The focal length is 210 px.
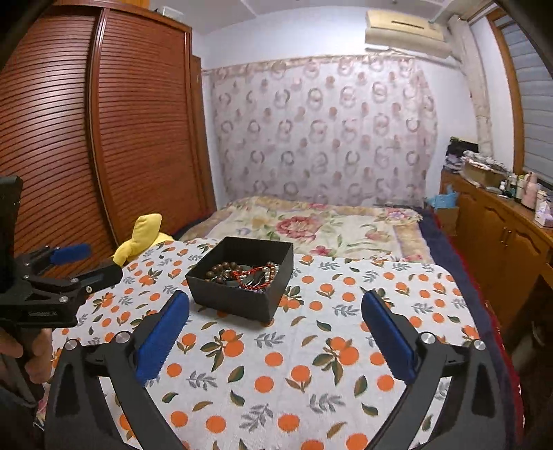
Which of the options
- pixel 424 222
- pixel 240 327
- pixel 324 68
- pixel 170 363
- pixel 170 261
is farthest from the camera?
pixel 324 68

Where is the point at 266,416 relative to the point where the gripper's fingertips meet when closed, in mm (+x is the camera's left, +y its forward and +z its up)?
(9, 25, -144)

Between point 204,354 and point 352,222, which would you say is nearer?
point 204,354

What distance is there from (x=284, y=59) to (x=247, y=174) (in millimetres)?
1341

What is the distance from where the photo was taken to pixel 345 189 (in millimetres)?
2042

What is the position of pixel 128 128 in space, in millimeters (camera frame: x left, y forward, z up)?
(688, 736, 491)

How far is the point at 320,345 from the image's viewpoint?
0.760 ft

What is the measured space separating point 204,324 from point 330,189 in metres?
2.017

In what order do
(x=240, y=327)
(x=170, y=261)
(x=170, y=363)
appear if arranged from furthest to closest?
(x=170, y=261), (x=240, y=327), (x=170, y=363)

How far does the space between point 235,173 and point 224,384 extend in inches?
90.46

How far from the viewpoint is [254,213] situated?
1351mm

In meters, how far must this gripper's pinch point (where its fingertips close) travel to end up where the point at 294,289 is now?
0.209

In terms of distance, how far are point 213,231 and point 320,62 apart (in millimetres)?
1854

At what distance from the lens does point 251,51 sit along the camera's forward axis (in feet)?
5.365

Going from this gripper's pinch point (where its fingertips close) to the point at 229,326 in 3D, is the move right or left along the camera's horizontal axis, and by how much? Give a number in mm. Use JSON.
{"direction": "left", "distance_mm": 64}

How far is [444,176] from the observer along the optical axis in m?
1.567

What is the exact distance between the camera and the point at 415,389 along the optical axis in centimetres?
3.8

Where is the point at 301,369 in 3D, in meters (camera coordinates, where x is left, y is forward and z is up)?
(-0.030, 0.204, -0.152)

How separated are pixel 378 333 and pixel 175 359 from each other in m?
0.247

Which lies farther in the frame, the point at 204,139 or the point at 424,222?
the point at 204,139

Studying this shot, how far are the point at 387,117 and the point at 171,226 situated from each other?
2.022 meters

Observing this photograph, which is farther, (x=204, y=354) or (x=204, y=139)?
(x=204, y=139)

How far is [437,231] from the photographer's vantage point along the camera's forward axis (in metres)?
0.962

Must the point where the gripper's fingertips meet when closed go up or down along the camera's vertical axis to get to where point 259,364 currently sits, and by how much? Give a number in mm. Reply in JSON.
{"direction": "down", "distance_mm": 115}

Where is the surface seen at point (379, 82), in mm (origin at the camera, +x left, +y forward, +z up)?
(-988, 1455, 1430)

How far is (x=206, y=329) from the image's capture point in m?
0.264

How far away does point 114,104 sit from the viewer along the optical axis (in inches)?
24.05
